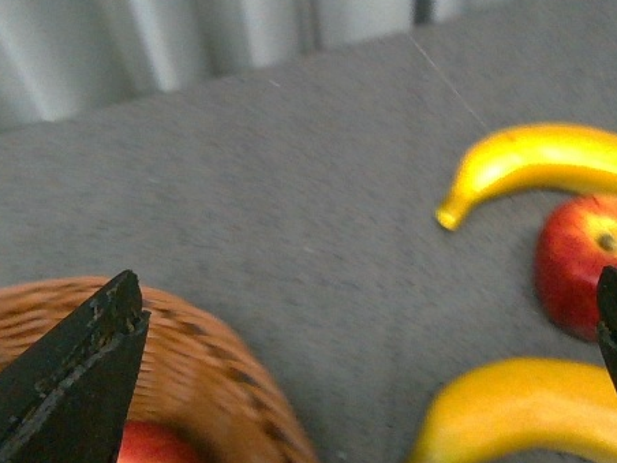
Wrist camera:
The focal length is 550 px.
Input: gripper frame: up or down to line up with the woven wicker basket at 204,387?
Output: down
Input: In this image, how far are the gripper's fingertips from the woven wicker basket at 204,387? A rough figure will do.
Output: ~6 inches
